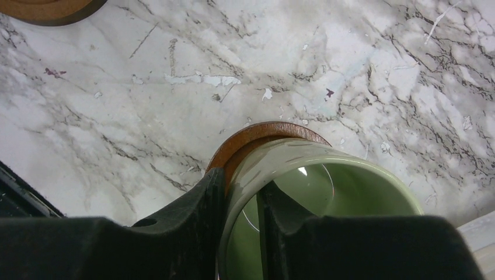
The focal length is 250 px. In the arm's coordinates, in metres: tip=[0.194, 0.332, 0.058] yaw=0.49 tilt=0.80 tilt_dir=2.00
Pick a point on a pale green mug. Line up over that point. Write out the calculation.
Pale green mug: pixel (341, 186)
Spot straight below the gripper: (239, 173)
Gap right in the picture ≈ 0.070 m
Gap up in the picture ≈ -0.015 m
Picture right, in the arm's axes = (cos(yaw), sin(yaw)) = (cos(0.49), sin(0.49)) = (0.882, 0.471)
Picture up, in the arm's axes = (-sin(yaw), cos(yaw)) = (-0.471, 0.882)
Move = gap right × picture right + gap up × picture up = 0.070 × (0.882, 0.471) + (-0.015) × (-0.471, 0.882) = (0.069, 0.020) m
Goal = tip + move = (0.194, 0.332) + (0.069, 0.020) = (0.263, 0.352) m
Length of the move = √(0.069² + 0.020²) = 0.072 m
Lined up before the move (within 0.02 m)? 0.072 ≥ 0.02, so no
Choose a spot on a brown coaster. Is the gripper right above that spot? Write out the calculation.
Brown coaster: pixel (263, 132)
Spot straight below the gripper: (239, 173)
Gap right in the picture ≈ 0.018 m
Gap up in the picture ≈ 0.022 m
Picture right, in the arm's axes = (cos(yaw), sin(yaw)) = (cos(0.49), sin(0.49)) = (0.882, 0.471)
Picture up, in the arm's axes = (-sin(yaw), cos(yaw)) = (-0.471, 0.882)
Move = gap right × picture right + gap up × picture up = 0.018 × (0.882, 0.471) + 0.022 × (-0.471, 0.882) = (0.006, 0.028) m
Goal = tip + move = (0.194, 0.332) + (0.006, 0.028) = (0.200, 0.360) m
Length of the move = √(0.006² + 0.028²) = 0.029 m
Lined up (within 0.02 m)? 0.029 ≥ 0.02, so no
